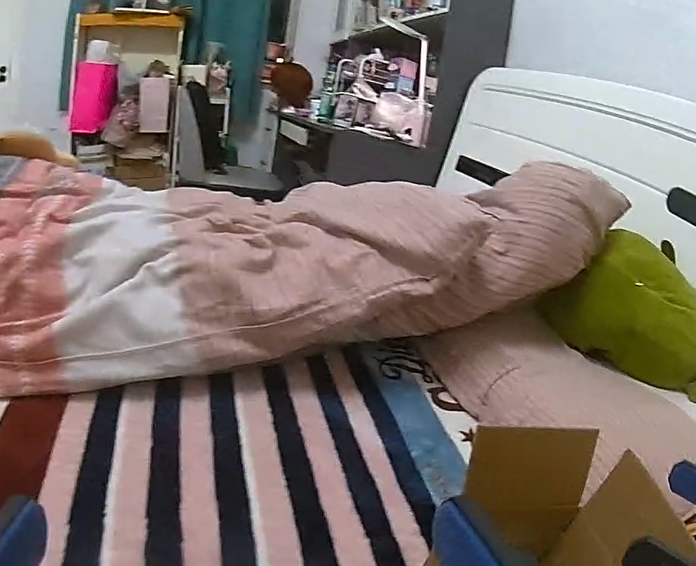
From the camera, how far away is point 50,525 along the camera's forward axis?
0.976ft

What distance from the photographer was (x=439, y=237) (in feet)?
1.942

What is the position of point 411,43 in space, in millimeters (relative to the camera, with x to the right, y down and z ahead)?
(330, -1065, 1896)

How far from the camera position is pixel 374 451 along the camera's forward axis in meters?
0.515

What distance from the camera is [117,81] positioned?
2.225 meters

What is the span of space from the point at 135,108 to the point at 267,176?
0.831 m

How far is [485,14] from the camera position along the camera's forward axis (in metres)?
1.406

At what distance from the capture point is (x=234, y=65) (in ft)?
8.275

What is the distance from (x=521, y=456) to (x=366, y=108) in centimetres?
154.5

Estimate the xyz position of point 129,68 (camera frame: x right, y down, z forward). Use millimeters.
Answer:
(-1172, -1306, 2326)

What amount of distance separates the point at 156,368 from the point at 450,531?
472 mm

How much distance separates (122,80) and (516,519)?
2.701 metres

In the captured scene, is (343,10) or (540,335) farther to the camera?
(343,10)

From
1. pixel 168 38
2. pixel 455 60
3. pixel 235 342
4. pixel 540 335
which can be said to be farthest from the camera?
pixel 168 38

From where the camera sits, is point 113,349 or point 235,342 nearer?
point 113,349

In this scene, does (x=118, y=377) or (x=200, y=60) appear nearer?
(x=118, y=377)

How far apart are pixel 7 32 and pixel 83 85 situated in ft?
2.742

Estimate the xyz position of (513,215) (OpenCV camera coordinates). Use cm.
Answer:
(24.9, -10.6, 67.0)

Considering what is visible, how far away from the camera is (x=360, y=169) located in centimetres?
151.6

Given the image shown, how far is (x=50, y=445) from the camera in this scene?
0.383 meters

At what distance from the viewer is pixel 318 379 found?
630mm

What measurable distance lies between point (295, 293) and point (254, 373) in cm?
12.8

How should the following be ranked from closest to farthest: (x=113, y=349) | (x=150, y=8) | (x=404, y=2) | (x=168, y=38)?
(x=113, y=349) → (x=404, y=2) → (x=150, y=8) → (x=168, y=38)
